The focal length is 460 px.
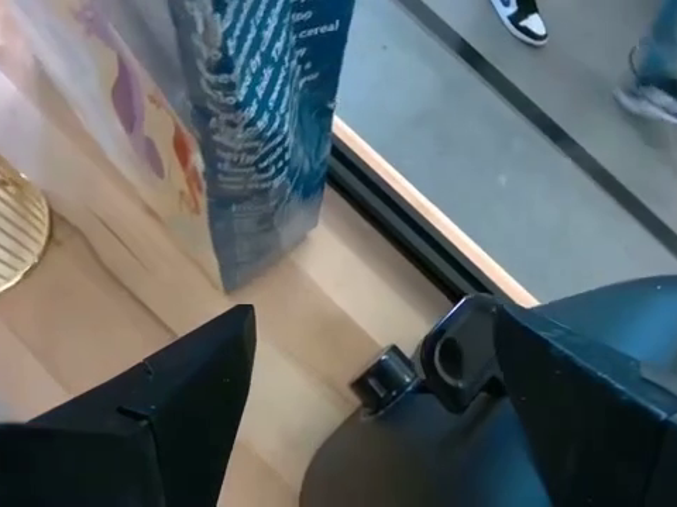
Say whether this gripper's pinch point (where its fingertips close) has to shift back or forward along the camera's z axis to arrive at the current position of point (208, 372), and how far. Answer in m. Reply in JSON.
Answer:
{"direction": "back", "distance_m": 0.035}

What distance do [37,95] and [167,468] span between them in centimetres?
30.3

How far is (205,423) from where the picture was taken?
0.241ft

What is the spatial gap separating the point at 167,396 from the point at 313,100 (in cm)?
10.7

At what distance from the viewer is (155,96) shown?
122 mm

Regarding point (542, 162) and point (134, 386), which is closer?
point (134, 386)

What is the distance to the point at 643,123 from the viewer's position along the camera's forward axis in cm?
160.2

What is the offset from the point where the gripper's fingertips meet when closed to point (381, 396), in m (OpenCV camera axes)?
(0.007, 0.044, 0.091)

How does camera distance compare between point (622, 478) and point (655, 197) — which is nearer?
point (622, 478)

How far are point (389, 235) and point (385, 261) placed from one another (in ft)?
0.06

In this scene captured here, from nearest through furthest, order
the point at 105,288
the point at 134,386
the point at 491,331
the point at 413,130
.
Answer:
the point at 134,386
the point at 491,331
the point at 105,288
the point at 413,130

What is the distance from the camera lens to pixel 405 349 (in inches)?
10.67

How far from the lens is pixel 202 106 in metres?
0.10

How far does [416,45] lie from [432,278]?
142.9 centimetres

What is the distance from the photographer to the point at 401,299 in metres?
0.28

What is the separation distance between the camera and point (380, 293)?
0.28 metres

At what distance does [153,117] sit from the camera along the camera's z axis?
135 mm

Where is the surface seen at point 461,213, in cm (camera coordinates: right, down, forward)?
(36.3, -11.8, 132.4)

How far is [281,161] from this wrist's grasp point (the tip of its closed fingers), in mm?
58

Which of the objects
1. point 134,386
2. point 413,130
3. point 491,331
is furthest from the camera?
point 413,130

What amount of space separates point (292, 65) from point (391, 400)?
14.2cm

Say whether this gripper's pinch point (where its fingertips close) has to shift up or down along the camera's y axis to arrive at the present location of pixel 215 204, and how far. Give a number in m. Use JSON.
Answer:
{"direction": "up", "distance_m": 0.034}

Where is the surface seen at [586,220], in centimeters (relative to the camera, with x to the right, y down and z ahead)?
(77.5, -10.4, 139.9)

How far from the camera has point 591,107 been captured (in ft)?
5.18

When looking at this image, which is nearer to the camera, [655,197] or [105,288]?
[105,288]

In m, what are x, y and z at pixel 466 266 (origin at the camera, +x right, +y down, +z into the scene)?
(0.080, 0.008, 0.281)

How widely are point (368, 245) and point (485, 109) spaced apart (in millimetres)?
1363
